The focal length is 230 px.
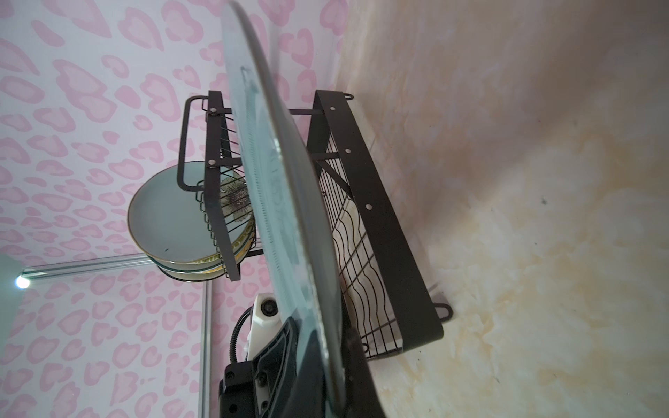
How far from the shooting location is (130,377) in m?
0.717

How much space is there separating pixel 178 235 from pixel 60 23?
0.378 m

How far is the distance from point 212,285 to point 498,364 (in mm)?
935

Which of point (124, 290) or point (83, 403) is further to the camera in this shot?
point (124, 290)

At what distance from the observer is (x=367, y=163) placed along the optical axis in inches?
13.40

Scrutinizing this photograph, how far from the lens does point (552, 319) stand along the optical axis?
0.546 ft

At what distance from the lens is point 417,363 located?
32.3 centimetres

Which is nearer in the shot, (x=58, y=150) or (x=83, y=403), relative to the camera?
(x=58, y=150)

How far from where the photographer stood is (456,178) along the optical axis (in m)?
0.234

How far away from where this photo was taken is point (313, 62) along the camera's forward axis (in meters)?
0.520

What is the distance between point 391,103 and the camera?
32.8 centimetres

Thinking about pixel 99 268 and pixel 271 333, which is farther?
pixel 99 268

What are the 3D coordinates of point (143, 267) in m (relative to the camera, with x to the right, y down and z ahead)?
(-0.719, 0.205, 0.890)

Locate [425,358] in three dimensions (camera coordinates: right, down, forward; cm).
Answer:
(12.2, 18.2, 30.5)

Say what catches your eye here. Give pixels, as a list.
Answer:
- plate [282, 180]

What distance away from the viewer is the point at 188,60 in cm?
46.5

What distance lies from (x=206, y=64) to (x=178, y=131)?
0.179 meters

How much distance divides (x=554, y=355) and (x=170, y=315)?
1015mm
